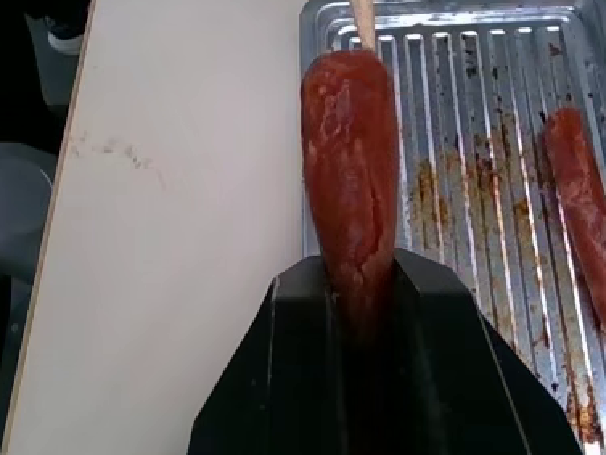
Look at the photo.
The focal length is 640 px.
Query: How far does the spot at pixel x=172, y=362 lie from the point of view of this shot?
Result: around 26.4 centimetres
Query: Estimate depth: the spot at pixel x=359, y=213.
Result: around 8.7 centimetres
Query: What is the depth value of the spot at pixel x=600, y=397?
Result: around 23.2 centimetres
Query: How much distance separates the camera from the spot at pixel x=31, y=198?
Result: around 44.4 centimetres
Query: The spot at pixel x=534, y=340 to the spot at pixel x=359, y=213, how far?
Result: around 18.1 centimetres
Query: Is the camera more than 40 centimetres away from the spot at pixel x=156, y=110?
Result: nope
